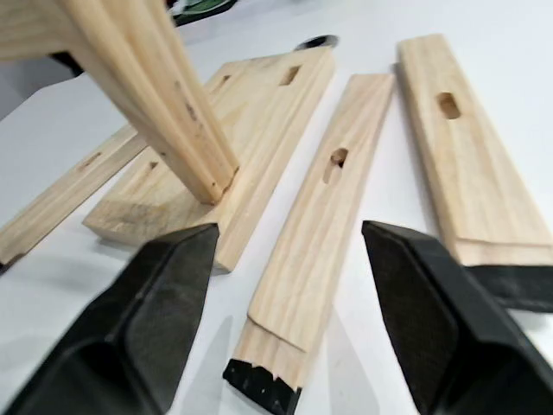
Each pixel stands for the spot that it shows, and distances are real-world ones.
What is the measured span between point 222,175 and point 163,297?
12.0 cm

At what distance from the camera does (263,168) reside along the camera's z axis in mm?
186

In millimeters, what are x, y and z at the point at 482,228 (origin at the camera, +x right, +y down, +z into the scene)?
(94, 4, 122)

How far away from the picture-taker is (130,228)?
187 mm

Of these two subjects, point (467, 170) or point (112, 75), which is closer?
point (112, 75)

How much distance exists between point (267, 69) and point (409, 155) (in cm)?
17.9

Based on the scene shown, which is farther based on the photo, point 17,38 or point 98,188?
point 98,188

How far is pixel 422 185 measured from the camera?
162 millimetres

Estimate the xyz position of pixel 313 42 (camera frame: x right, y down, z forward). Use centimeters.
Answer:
(4.3, -23.0, 34.0)

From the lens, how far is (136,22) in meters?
0.101

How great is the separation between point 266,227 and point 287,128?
8.3cm

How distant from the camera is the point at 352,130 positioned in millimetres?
183

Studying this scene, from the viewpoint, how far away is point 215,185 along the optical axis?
0.549 feet

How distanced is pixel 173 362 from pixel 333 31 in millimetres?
407

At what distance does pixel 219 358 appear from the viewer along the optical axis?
0.137 metres

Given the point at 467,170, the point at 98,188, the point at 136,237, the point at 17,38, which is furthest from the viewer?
the point at 98,188

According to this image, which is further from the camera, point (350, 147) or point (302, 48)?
point (302, 48)

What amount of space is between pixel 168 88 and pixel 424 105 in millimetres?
163

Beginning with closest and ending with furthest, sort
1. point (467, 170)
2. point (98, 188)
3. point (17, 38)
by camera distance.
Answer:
point (17, 38) → point (467, 170) → point (98, 188)

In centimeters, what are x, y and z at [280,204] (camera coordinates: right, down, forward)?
(0.0, -1.1, 18.8)

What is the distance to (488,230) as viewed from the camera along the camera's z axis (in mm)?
121

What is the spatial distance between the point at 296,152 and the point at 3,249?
27.9 centimetres

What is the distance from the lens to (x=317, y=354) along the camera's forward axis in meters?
0.122
